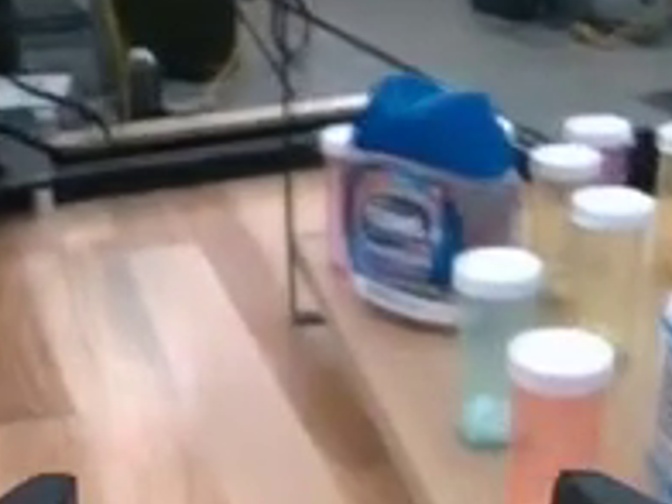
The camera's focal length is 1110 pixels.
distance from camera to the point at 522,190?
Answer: 44.0 centimetres.
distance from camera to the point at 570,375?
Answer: 29.0 centimetres.
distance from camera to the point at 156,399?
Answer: 49.5 centimetres.
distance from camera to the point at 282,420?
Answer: 47.5 centimetres.
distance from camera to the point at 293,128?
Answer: 83.4 centimetres.
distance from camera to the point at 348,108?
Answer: 87.1 centimetres.
